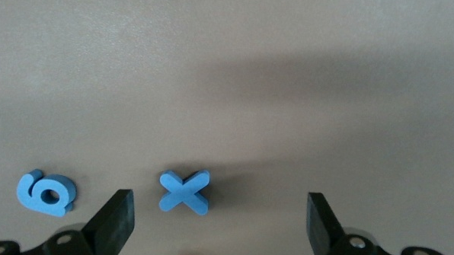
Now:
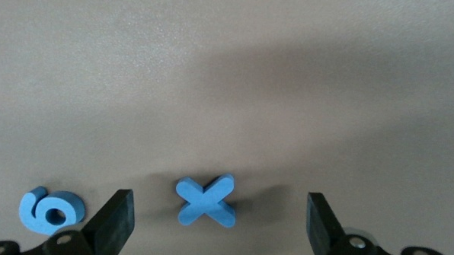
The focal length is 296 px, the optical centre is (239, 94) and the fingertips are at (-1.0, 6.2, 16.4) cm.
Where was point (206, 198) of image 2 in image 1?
[185, 189]
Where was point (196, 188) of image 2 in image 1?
[176, 180]
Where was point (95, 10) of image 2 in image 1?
[103, 20]
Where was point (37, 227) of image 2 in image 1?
[32, 205]
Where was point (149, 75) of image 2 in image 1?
[145, 81]
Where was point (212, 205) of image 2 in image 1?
[189, 196]
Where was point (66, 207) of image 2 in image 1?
[60, 189]
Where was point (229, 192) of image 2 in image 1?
[205, 185]
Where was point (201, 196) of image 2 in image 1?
[181, 187]
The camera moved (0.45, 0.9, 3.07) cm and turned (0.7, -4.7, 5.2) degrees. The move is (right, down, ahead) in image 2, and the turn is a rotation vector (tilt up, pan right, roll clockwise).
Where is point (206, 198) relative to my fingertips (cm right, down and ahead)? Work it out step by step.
Same point in image 1: (185, 189)
Lens distortion: small
Without the rotation = (185, 189) rotated by (-0.7, 4.7, -5.2) degrees = (218, 195)
Parallax in x = 218 - 206 = 12 px
Pixels from centre = 218 - 239 = -21 px
Depth = (focal length * move right - pixels from centre * move ahead) / parallax = (296 * 0.45 - (-21) * 3.07) / 12 = (133.2 - (-64.47)) / 12 = 197.67 / 12 = 16.5 cm
Right of the camera = (x - centre x) * depth / focal length = (206 - 239) * 16.5 / 296 = -1.8 cm
Down from the camera = (y - centre y) * depth / focal length = (198 - 94) * 16.5 / 296 = 5.8 cm
From the fingertips = (right, down, depth) - fingertips = (-1.8, 5.8, 16.5) - (-1.0, 6.2, 16.4) = (-0.8, -0.4, 0.1) cm
Between the fingers? yes
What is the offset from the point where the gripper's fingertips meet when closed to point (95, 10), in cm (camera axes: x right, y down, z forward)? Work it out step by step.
Same point in image 1: (103, 20)
Lens distortion: small
Without the rotation = (103, 20) rotated by (-0.7, 4.7, -5.2) degrees = (126, 37)
Parallax in x = 126 - 95 = 31 px
Pixels from centre = 126 - 239 = -113 px
Depth = (focal length * move right - pixels from centre * move ahead) / parallax = (296 * 0.45 - (-113) * 3.07) / 31 = (133.2 - (-346.91)) / 31 = 480.11 / 31 = 15.5 cm
Right of the camera = (x - centre x) * depth / focal length = (95 - 239) * 15.5 / 296 = -7.5 cm
Down from the camera = (y - centre y) * depth / focal length = (10 - 94) * 15.5 / 296 = -4.4 cm
From the fingertips = (right, down, depth) - fingertips = (-7.5, -4.4, 15.5) - (-1.0, 6.2, 16.4) = (-6.5, -10.6, -0.9) cm
Between the fingers? no
